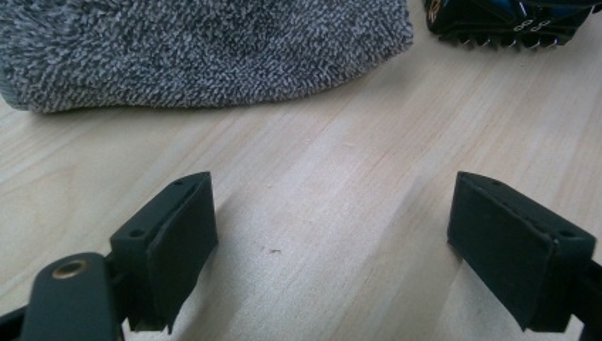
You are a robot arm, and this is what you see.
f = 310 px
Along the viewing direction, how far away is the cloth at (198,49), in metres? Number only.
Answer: 0.121
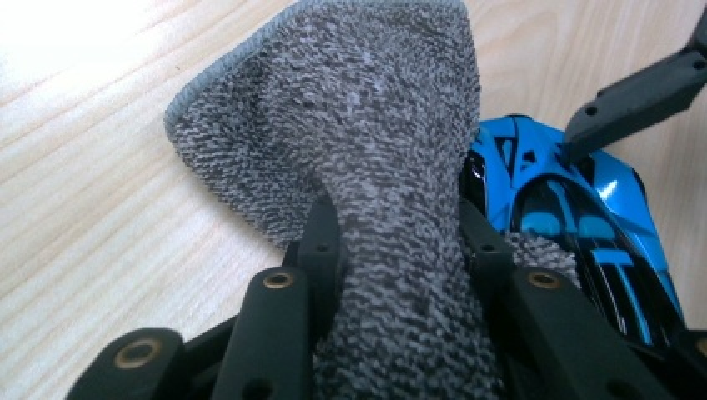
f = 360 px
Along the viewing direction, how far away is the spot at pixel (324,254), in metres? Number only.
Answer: 0.071
